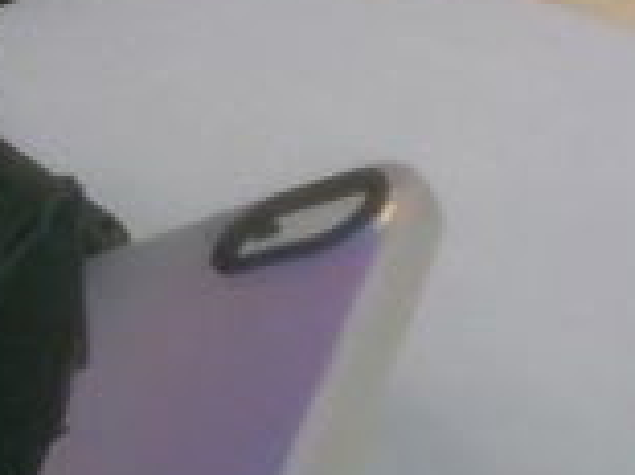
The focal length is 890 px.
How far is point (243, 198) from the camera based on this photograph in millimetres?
359

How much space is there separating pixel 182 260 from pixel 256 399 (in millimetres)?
51

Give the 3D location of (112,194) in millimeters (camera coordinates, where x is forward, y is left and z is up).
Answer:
(366, 84, 18)

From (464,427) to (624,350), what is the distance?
6.1cm

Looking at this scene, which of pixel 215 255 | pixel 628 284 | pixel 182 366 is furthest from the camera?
pixel 628 284

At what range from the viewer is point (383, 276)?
11.5cm

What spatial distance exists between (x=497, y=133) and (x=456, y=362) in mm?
137

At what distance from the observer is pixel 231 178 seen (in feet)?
1.213

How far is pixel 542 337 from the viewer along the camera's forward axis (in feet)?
0.951

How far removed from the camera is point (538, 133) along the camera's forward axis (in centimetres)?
38.4

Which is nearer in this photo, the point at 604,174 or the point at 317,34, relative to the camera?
the point at 604,174

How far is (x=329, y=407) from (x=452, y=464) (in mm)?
165

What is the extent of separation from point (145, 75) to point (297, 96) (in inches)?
3.21

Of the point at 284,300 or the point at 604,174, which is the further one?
the point at 604,174

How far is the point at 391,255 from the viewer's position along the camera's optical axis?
11.7 cm

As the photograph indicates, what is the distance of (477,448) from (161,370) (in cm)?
15.3

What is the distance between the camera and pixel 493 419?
0.265 metres

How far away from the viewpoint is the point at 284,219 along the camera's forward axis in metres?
0.140

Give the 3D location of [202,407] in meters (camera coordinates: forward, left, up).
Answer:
(0.112, 0.014, -0.021)

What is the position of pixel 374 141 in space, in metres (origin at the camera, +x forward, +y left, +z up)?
(0.386, -0.025, 0.042)

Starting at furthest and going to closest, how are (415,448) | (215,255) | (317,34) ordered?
(317,34) > (415,448) > (215,255)

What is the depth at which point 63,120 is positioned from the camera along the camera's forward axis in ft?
1.362

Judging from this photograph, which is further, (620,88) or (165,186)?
(620,88)
